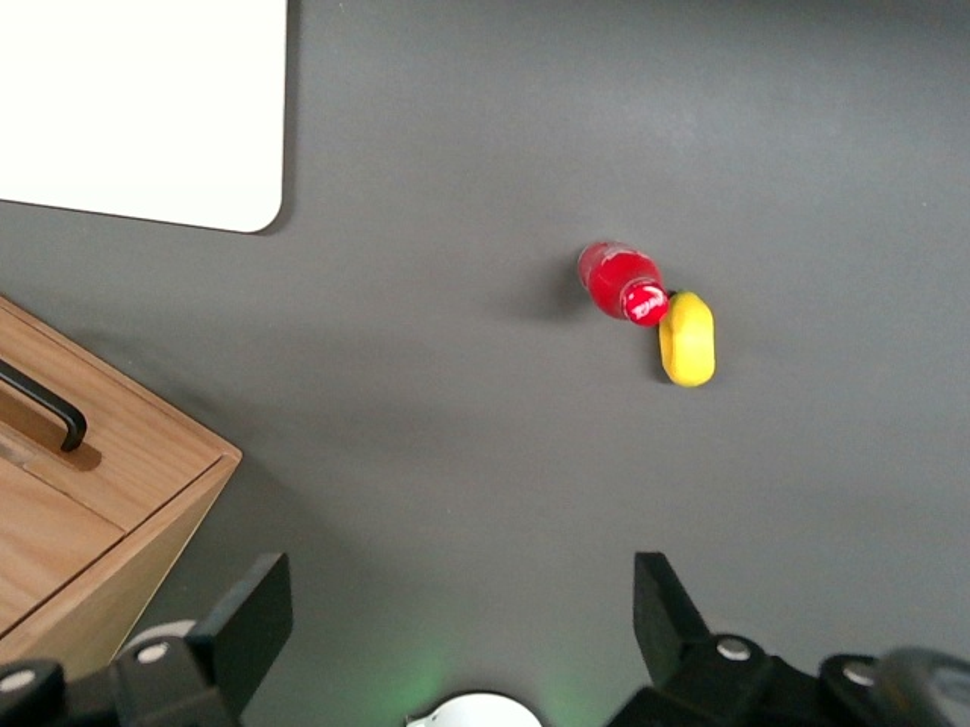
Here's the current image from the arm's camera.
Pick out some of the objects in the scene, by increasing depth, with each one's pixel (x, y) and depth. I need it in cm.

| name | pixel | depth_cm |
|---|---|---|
| red bottle | [620, 279] | 38.4 |
| wooden drawer cabinet | [90, 532] | 41.4 |
| yellow mango | [687, 346] | 49.5 |
| white board | [172, 111] | 50.0 |

